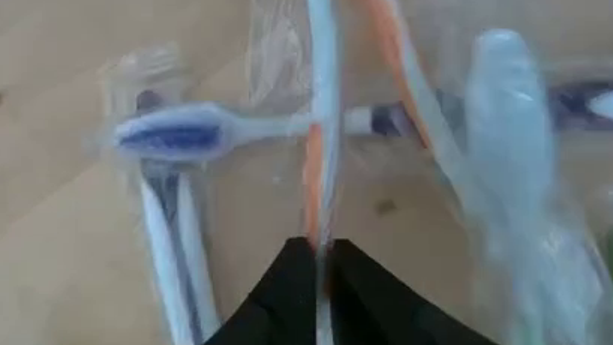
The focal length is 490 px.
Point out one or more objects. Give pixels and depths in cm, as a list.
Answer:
- white-and-orange toothbrush (322, 65): 12.3 cm

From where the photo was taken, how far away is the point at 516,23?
0.385 feet

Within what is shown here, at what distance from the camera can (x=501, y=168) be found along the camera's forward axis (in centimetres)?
12.1

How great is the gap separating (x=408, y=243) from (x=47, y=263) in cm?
10.5

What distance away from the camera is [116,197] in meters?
0.135

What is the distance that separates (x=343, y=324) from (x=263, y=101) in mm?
63

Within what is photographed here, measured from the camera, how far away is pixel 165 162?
0.130 metres

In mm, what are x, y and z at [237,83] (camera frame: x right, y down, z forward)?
(-18, -23, 126)

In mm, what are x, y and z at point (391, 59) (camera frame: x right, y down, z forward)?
(21, -28, 122)

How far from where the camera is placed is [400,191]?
127 mm

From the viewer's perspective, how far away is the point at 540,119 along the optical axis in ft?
0.389

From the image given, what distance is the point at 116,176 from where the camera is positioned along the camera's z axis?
0.440 feet

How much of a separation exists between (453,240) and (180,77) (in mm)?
83

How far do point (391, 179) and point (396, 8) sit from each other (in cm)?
4.2

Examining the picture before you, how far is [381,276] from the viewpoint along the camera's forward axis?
8.6 centimetres
